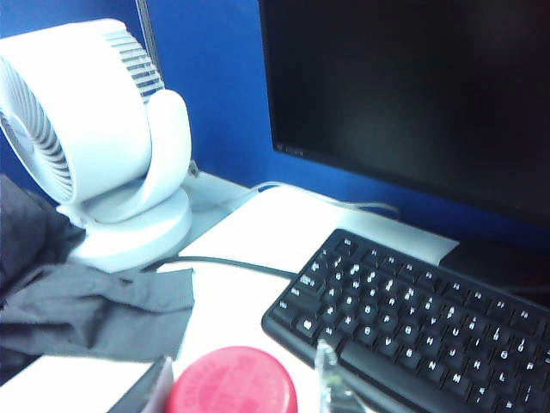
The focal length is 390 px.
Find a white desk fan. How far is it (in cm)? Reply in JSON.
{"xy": [92, 122], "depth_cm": 41.3}
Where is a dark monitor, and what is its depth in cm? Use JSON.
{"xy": [421, 95], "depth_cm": 29.0}
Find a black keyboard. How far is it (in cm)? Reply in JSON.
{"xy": [426, 339], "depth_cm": 33.6}
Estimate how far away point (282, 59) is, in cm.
34.7
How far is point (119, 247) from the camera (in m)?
0.50
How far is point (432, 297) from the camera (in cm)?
36.7
